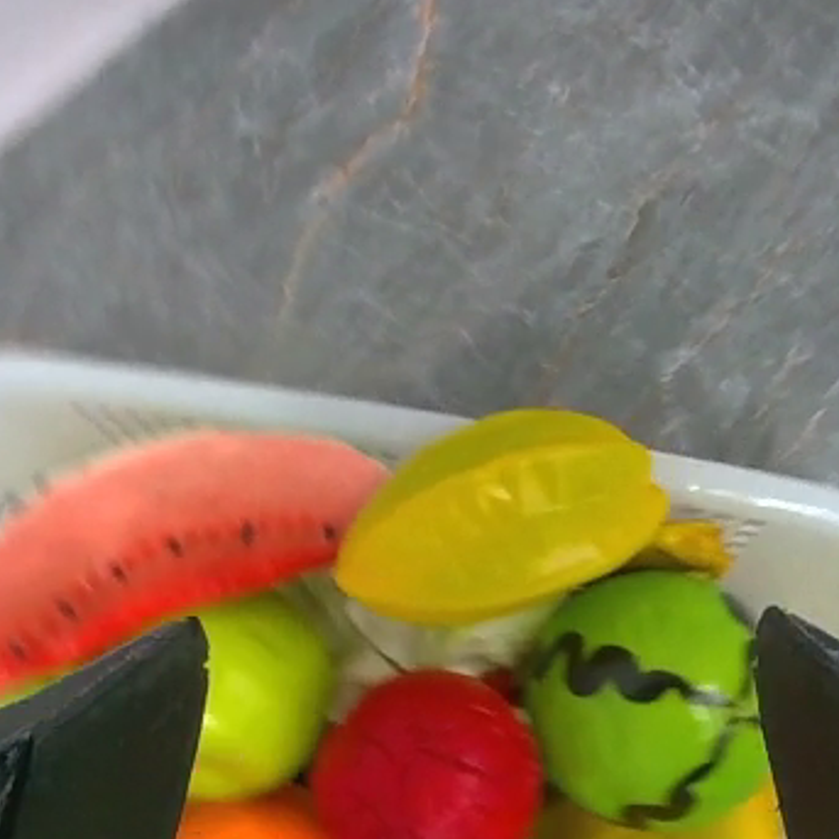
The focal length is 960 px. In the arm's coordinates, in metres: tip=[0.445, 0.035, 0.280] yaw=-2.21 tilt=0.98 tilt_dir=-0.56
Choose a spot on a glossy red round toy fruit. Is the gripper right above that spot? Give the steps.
Glossy red round toy fruit: at (426, 779)
Going straight down, the gripper lands at: (543, 627)
Offset right in the image ≈ -0.030 m
Offset up in the image ≈ -0.041 m
Image right, in the arm's axes = (cos(yaw), sin(yaw)) = (cos(-2.21), sin(-2.21)) = (-0.597, -0.803)
Image up, in the arm's axes = (-sin(yaw), cos(yaw)) = (0.803, -0.597)
Move = offset right × image right + offset up × image up = -0.030 × (-0.597, -0.803) + (-0.041) × (0.803, -0.597) = (-0.015, 0.049) m
Target = tip + move = (0.445, 0.035) + (-0.015, 0.049) = (0.430, 0.084) m
Length of the move = √((-0.015)² + 0.049²) = 0.051 m
Lined up (within 0.02 m)? 0.051 ≥ 0.02, so no
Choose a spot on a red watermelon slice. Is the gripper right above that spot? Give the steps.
Red watermelon slice: at (145, 549)
Going straight down, the gripper lands at: (543, 627)
Offset right in the image ≈ -0.119 m
Offset up in the image ≈ 0.024 m
Image right, in the arm's axes = (cos(yaw), sin(yaw)) = (cos(-2.21), sin(-2.21)) = (-0.597, -0.803)
Image up, in the arm's axes = (-sin(yaw), cos(yaw)) = (0.803, -0.597)
Move = offset right × image right + offset up × image up = -0.119 × (-0.597, -0.803) + 0.024 × (0.803, -0.597) = (0.090, 0.081) m
Target = tip + move = (0.445, 0.035) + (0.090, 0.081) = (0.535, 0.116) m
Length of the move = √(0.090² + 0.081²) = 0.121 m
Lined up (within 0.02 m)? 0.121 ≥ 0.02, so no
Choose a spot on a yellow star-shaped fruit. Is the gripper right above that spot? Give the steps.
Yellow star-shaped fruit: at (500, 514)
Going straight down, the gripper lands at: (543, 627)
Offset right in the image ≈ -0.008 m
Offset up in the image ≈ 0.031 m
Image right, in the arm's axes = (cos(yaw), sin(yaw)) = (cos(-2.21), sin(-2.21)) = (-0.597, -0.803)
Image up, in the arm's axes = (-sin(yaw), cos(yaw)) = (0.803, -0.597)
Move = offset right × image right + offset up × image up = -0.008 × (-0.597, -0.803) + 0.031 × (0.803, -0.597) = (0.030, -0.012) m
Target = tip + move = (0.445, 0.035) + (0.030, -0.012) = (0.475, 0.023) m
Length of the move = √(0.030² + (-0.012)²) = 0.032 m
Lined up (within 0.02 m)? 0.032 ≥ 0.02, so no
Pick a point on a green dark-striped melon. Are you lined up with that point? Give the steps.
Green dark-striped melon: at (651, 695)
Going straight down, the gripper lands at: (543, 627)
Offset right in the image ≈ 0.033 m
Offset up in the image ≈ -0.019 m
Image right, in the arm's axes = (cos(yaw), sin(yaw)) = (cos(-2.21), sin(-2.21)) = (-0.597, -0.803)
Image up, in the arm's axes = (-sin(yaw), cos(yaw)) = (0.803, -0.597)
Move = offset right × image right + offset up × image up = 0.033 × (-0.597, -0.803) + (-0.019) × (0.803, -0.597) = (-0.035, -0.015) m
Target = tip + move = (0.445, 0.035) + (-0.035, -0.015) = (0.410, 0.020) m
Length of the move = √((-0.035)² + (-0.015)²) = 0.038 m
Lined up (within 0.02 m)? 0.038 ≥ 0.02, so no
